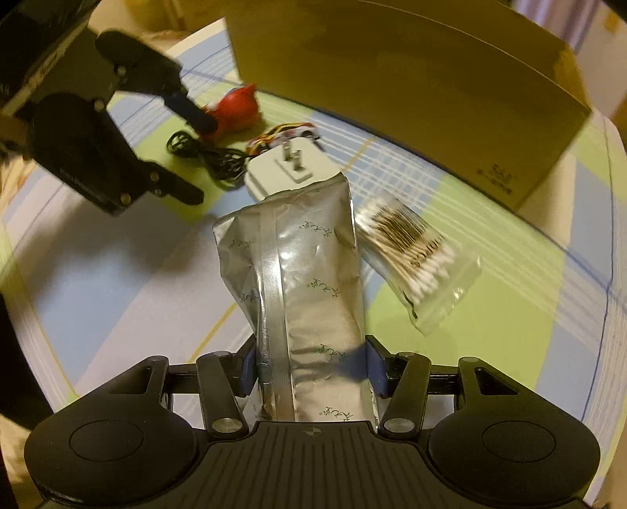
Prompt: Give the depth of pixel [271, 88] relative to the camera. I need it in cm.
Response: Around 27.2 cm

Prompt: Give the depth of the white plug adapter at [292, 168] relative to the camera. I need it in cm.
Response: Around 19.7 cm

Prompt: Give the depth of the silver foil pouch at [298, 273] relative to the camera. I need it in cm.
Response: Around 12.5 cm

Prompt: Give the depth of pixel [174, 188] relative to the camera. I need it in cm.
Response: Around 17.7 cm

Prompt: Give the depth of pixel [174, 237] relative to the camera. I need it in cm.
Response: Around 21.3 cm

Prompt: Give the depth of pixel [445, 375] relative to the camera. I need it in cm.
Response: Around 8.1 cm

